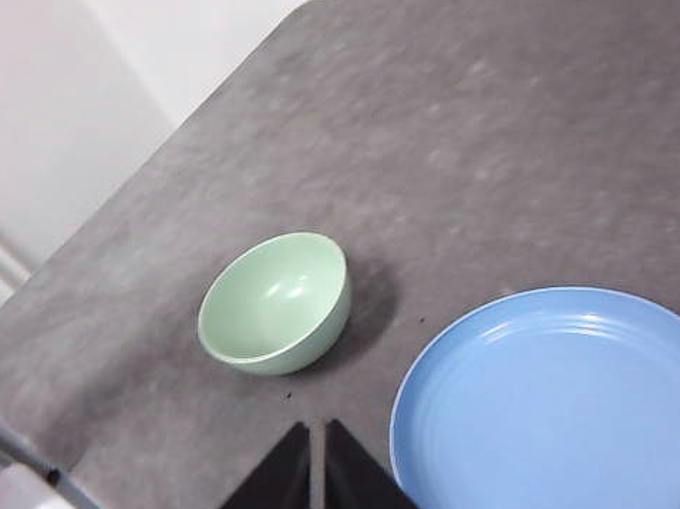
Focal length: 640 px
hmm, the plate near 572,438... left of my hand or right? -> I'd say right.
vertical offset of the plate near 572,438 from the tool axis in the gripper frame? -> Move the gripper 15.3 centimeters down.
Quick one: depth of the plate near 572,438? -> Somewhere near 39.0 centimeters.
